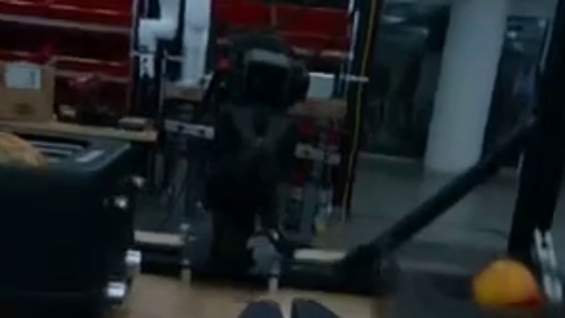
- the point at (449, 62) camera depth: 5.3 m.
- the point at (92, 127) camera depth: 2.8 m.
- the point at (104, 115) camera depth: 2.8 m.
